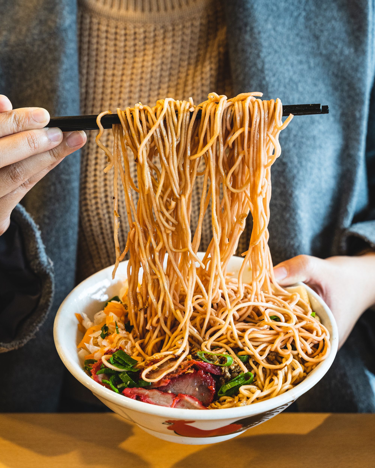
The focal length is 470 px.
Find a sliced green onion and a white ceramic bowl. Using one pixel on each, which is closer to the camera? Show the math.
Sliced green onion: pixel (216, 363), depth ≈ 32.6 cm
White ceramic bowl: pixel (168, 416), depth ≈ 27.9 cm
Compare the depths: 27.9 < 32.6
Answer: white ceramic bowl
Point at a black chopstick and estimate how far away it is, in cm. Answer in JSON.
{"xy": [113, 118], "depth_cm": 32.5}
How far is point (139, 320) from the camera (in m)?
0.366
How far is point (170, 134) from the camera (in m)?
0.326
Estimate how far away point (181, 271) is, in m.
0.362
